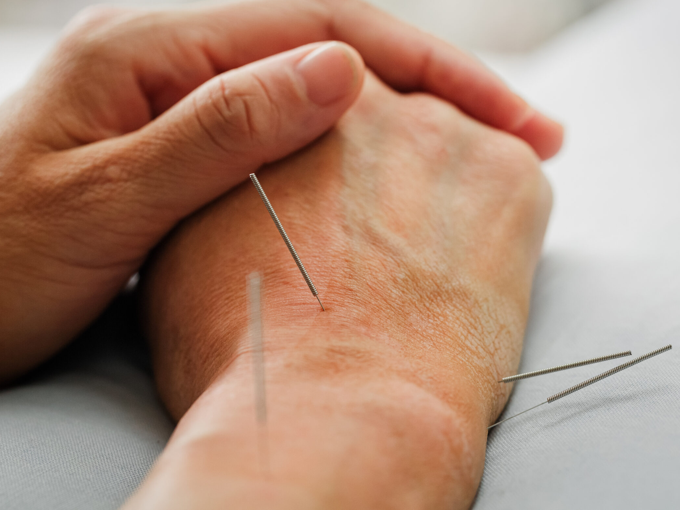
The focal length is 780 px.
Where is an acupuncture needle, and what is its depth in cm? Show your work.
Pixel: (257, 365)
Opposite edges: (253, 271), (264, 474)
Span in pixels = √((264 - 253)² + (474 - 271)²) = 203 px
True span ≈ 3.6 cm
Depth = focal length × true span / span in pixels = 780 × 3.6 / 203 = 13.8 cm
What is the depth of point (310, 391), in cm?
13.8
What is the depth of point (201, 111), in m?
0.165
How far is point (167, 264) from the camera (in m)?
0.181
